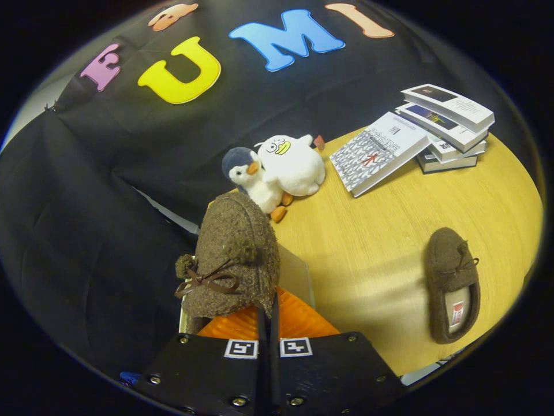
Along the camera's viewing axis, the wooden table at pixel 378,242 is 34cm out.
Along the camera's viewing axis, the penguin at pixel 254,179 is 47cm out.
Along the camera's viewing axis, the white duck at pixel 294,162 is 46cm out.
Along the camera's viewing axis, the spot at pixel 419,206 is 32cm out.
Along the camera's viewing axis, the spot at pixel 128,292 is 59cm out.
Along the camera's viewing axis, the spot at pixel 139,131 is 62cm out.
